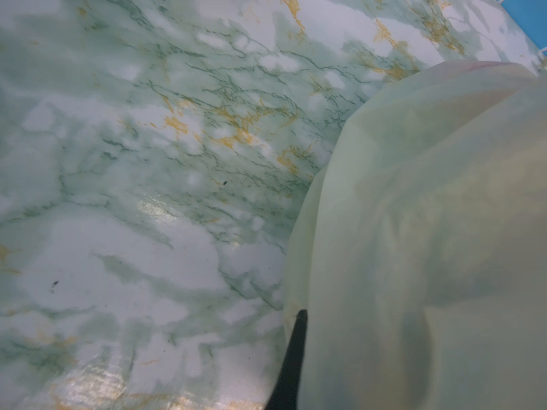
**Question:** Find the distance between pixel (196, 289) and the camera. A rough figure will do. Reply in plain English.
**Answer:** Measured from the camera, pixel (196, 289) is 14 centimetres away.

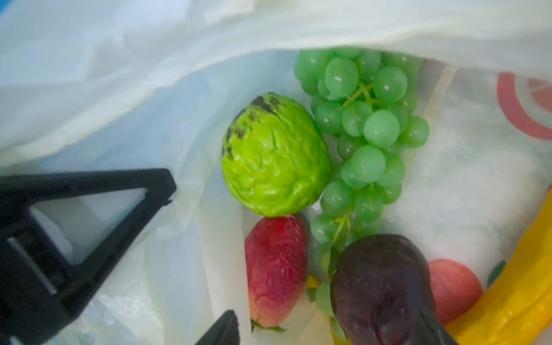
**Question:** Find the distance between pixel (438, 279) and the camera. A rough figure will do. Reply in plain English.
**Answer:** Measured from the camera, pixel (438, 279) is 14 centimetres away.

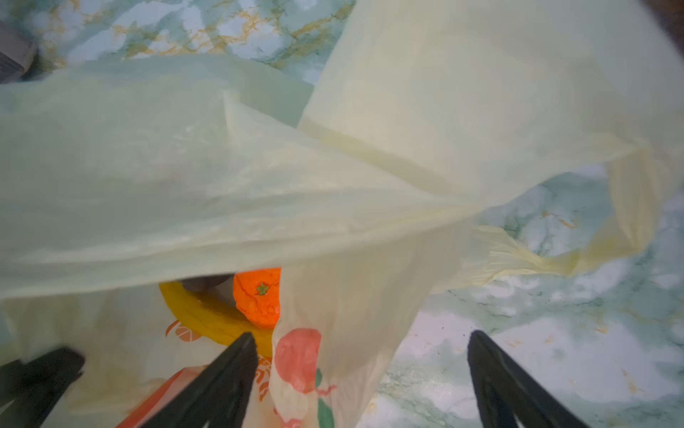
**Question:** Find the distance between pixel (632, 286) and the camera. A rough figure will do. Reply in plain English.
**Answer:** Measured from the camera, pixel (632, 286) is 19 centimetres away.

